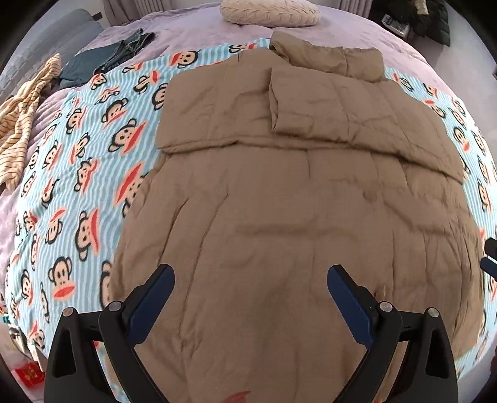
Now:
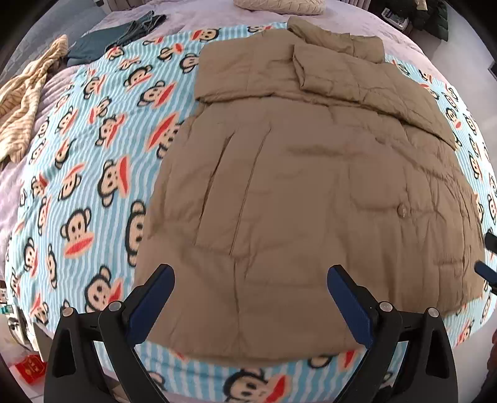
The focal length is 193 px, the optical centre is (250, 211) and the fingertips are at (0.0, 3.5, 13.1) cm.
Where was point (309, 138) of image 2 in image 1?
[271, 208]
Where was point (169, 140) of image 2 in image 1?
[133, 196]
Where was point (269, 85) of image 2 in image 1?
[233, 130]
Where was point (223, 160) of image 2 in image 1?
[170, 238]
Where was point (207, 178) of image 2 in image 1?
[156, 258]
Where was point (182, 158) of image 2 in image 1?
[135, 231]
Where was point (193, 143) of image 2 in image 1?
[146, 213]
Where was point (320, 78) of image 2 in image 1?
[297, 115]
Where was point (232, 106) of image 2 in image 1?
[190, 161]
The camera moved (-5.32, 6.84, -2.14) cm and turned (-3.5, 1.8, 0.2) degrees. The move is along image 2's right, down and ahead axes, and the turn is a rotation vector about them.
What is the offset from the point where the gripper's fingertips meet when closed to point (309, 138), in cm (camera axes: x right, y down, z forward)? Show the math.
Match in image 1: (271, 208)
Lens distortion: too large to triangulate
Depth ≈ 19.8 cm
Right of the camera ≈ 6.6 cm
Down from the camera ≈ -8.3 cm
From the fingertips = (right, down, depth) - fingertips = (6.6, -8.3, 19.8) - (0.0, 3.5, 13.1) = (6.6, -11.8, 6.7) cm
Would closing now pinch that exact spot? no
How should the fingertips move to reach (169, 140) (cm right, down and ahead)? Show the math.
Match in image 1: (133, 196)
Lens distortion: too large to triangulate
Depth ≈ 24.8 cm
Right of the camera ≈ -11.7 cm
Down from the camera ≈ -10.3 cm
From the fingertips = (right, down, depth) - fingertips = (-11.7, -10.3, 24.8) - (0.0, 3.5, 13.1) = (-11.7, -13.8, 11.7) cm
Would closing now pinch that exact spot? no
